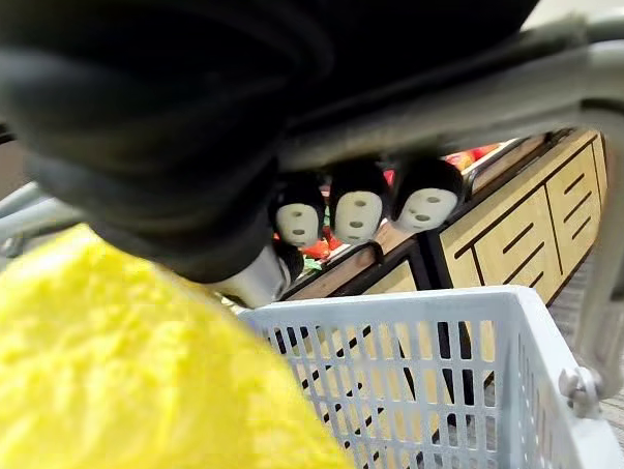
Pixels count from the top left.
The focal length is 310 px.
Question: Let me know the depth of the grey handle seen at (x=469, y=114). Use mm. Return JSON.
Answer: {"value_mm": 59}

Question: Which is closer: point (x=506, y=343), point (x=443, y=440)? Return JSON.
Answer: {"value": "point (x=506, y=343)"}

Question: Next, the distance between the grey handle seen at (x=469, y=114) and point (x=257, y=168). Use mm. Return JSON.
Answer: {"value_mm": 40}

